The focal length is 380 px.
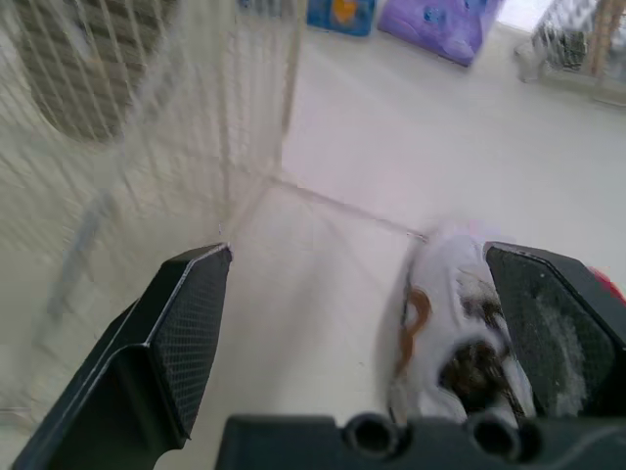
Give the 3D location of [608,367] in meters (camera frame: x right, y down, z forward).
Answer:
(0.047, 0.021, 0.060)

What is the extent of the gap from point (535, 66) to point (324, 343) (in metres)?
0.371

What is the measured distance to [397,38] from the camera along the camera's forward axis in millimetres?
431

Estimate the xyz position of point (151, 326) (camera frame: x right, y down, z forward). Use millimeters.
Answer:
(-27, 15, 63)

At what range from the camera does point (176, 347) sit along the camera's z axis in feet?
0.224

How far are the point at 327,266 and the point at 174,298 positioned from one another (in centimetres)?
19.3

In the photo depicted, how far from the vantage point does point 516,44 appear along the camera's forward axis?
0.401m

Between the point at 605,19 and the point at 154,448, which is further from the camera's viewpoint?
the point at 605,19

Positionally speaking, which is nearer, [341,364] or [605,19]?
[341,364]

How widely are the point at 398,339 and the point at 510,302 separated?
0.156 metres

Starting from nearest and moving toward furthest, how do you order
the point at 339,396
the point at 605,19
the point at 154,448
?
the point at 154,448 → the point at 339,396 → the point at 605,19

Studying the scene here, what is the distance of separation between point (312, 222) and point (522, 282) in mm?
200

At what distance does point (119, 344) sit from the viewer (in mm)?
60

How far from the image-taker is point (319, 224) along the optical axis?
276 mm

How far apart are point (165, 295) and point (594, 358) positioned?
0.242 ft

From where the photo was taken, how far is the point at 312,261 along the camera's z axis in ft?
0.851

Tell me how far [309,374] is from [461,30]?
1.173 feet

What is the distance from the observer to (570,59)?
38.7 cm

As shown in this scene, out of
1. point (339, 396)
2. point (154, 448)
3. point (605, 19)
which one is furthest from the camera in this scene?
point (605, 19)

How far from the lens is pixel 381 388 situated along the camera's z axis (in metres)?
0.219

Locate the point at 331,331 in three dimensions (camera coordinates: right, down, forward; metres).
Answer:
(0.011, 0.060, 0.235)

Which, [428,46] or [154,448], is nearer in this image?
[154,448]

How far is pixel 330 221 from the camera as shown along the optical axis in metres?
0.279
